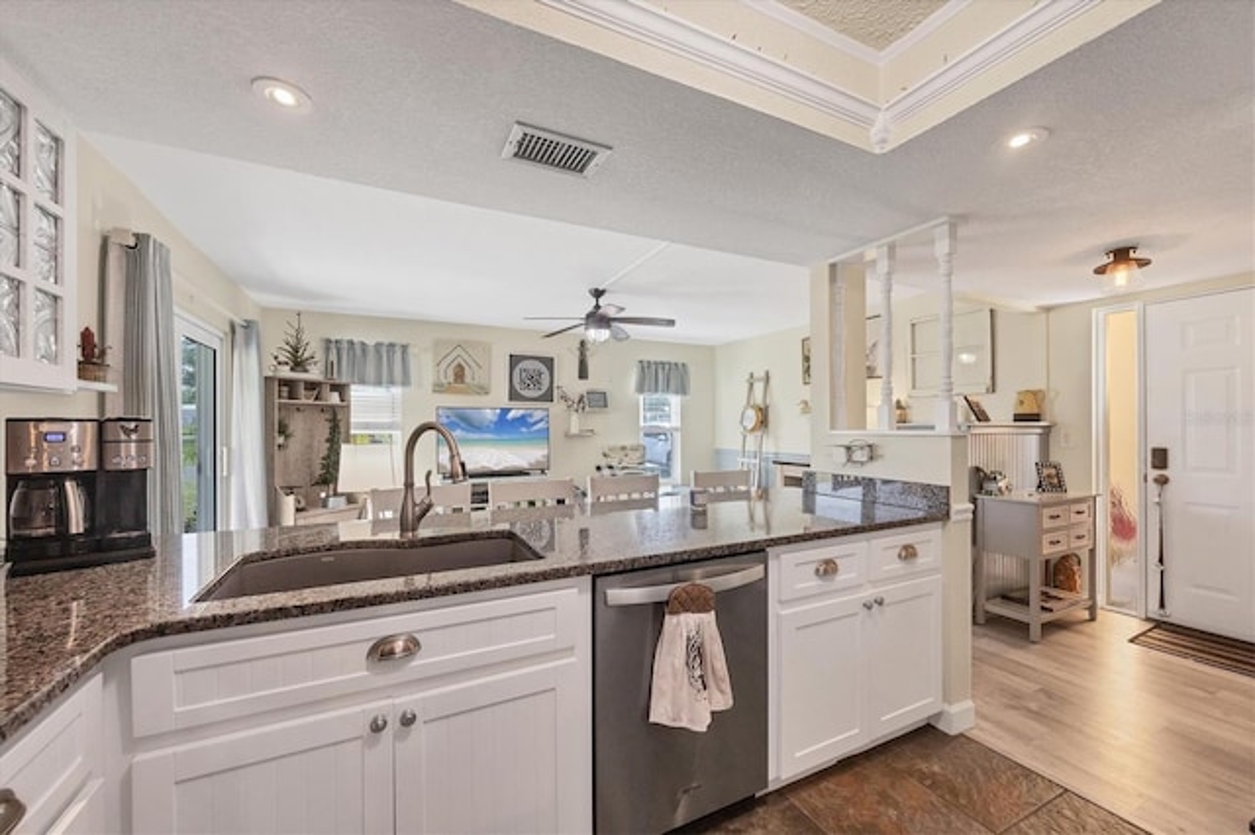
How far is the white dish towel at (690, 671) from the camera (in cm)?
147.9
